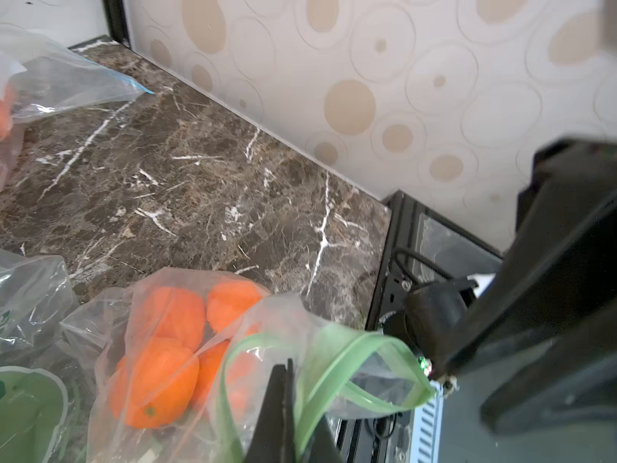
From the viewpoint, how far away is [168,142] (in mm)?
442

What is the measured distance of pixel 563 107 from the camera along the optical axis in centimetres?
42.0

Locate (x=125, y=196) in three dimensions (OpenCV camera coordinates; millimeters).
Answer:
(-274, -49, 366)

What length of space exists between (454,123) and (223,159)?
1.379 ft

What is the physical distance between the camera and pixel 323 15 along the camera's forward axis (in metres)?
0.44

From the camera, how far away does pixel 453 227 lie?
0.60 metres

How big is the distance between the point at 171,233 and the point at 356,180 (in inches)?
16.86

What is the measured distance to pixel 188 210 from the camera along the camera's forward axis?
15.46 inches

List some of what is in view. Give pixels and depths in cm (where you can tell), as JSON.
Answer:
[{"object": "counter", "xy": [183, 180], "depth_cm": 41.5}, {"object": "zip-top bag", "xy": [110, 333]}]

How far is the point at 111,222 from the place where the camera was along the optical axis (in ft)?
1.12

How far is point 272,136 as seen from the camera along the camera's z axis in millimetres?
546

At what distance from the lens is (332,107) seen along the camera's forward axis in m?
0.54

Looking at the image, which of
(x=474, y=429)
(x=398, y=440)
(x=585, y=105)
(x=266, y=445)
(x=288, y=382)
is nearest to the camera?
(x=266, y=445)

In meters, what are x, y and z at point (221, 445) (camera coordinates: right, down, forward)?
(-0.034, 0.077, 0.098)

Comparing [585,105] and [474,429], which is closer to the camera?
[474,429]

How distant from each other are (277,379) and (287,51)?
55.3 centimetres

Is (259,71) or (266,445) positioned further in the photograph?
(259,71)

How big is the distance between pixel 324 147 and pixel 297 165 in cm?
10.9
